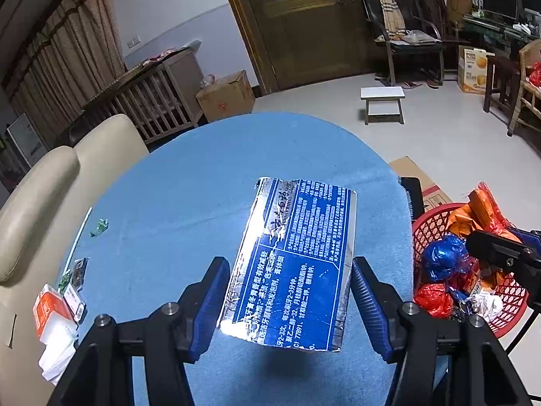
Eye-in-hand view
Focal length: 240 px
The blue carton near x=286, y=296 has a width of 2 inches.
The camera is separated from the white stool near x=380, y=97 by 54 inches.
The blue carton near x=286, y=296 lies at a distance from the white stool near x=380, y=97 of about 62 inches.
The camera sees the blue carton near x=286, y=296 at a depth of 4 inches.
